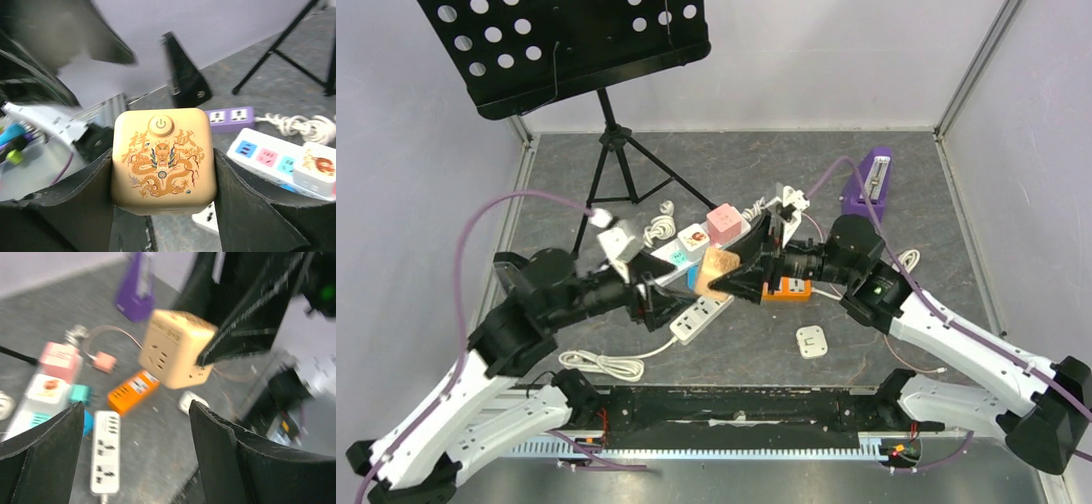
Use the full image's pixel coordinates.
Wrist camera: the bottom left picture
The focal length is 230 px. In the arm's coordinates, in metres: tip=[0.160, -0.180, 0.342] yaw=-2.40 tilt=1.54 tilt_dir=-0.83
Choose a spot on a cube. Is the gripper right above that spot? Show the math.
Cube: pixel (175, 349)
Going straight down, the gripper lands at: (107, 500)
Offset right in the picture ≈ 0.033 m
Offset up in the picture ≈ 0.059 m
Picture right, in the arm's axes = (cos(yaw), sin(yaw)) = (cos(-2.40), sin(-2.40)) = (-0.737, -0.675)
Picture up, in the arm's axes = (-sin(yaw), cos(yaw)) = (0.675, -0.737)
Move = offset right · picture right + offset up · picture up = 0.033 · (-0.737, -0.675) + 0.059 · (0.675, -0.737) = (0.016, -0.066) m
Target = tip + move = (0.160, -0.180) + (0.016, -0.066) = (0.176, -0.246) m
Length of the move = √(0.016² + (-0.066)²) = 0.068 m
Lined up (within 0.02 m)? 0.068 ≥ 0.02, so no
